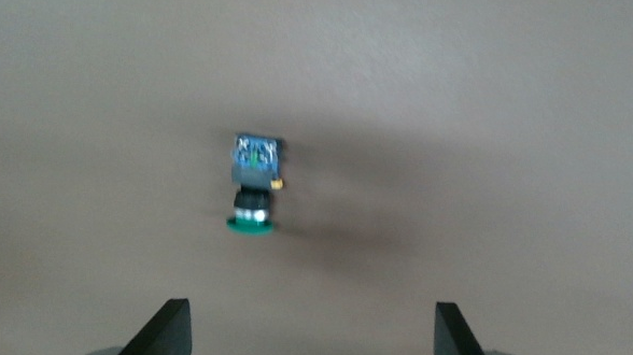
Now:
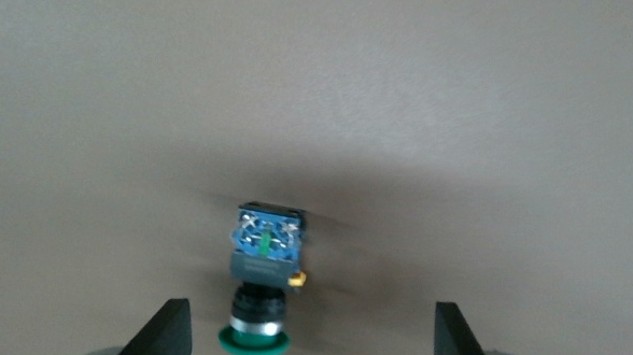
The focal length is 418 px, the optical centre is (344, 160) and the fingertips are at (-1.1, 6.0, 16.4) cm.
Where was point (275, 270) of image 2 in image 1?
[261, 177]
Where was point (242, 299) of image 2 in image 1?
[240, 196]
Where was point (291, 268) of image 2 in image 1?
[272, 175]
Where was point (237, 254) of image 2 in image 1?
[235, 166]
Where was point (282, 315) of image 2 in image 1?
[268, 207]
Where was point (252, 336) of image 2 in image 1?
[248, 220]
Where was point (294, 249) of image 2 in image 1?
[274, 162]
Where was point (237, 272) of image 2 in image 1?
[236, 178]
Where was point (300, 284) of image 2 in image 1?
[280, 187]
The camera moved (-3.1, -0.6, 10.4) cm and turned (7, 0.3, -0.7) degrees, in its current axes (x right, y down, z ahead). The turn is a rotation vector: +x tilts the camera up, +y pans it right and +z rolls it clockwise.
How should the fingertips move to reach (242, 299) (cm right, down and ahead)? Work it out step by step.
Match in image 1: (240, 196)
Lens distortion: small
Corrected for the turn = (240, 196) rotated by (-7, -0.3, 0.7) degrees = (235, 247)
Disparity in y = 247 - 299 = -52 px
Pixels from centre = 247 - 160 = 87 px
Depth = (focal length · move down - pixels from centre · move ahead) / disparity = (418 · (-0.6) - 87 · 10.4) / (-52) = (-250.8 - 904.8) / (-52) = -1155.6 / (-52) = 22.2 cm
Right of the camera = (x - centre x) · depth / focal length = (242 - 344) · 22.2 / 418 = -5.4 cm
Down from the camera = (y - centre y) · depth / focal length = (299 - 160) · 22.2 / 418 = 7.4 cm
Offset = (right, down, depth) - fingertips = (-5.4, 7.4, 22.2) - (-1.1, 6.0, 16.4) = (-4.3, 1.4, 5.8) cm
Between the fingers? no
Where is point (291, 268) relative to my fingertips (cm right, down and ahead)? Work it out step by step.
Match in image 1: (272, 175)
Lens distortion: small
Corrected for the turn = (272, 175) rotated by (-7, -0.3, 0.7) degrees = (268, 226)
Disparity in y = 226 - 268 = -42 px
Pixels from centre = 226 - 160 = 66 px
Depth = (focal length · move down - pixels from centre · move ahead) / disparity = (418 · (-0.6) - 66 · 10.4) / (-42) = (-250.8 - 686.4) / (-42) = -937.2 / (-42) = 22.3 cm
Right of the camera = (x - centre x) · depth / focal length = (291 - 344) · 22.3 / 418 = -2.8 cm
Down from the camera = (y - centre y) · depth / focal length = (268 - 160) · 22.3 / 418 = 5.8 cm
Offset = (right, down, depth) - fingertips = (-2.8, 5.8, 22.3) - (-1.1, 6.0, 16.4) = (-1.7, -0.2, 5.9) cm
Between the fingers? no
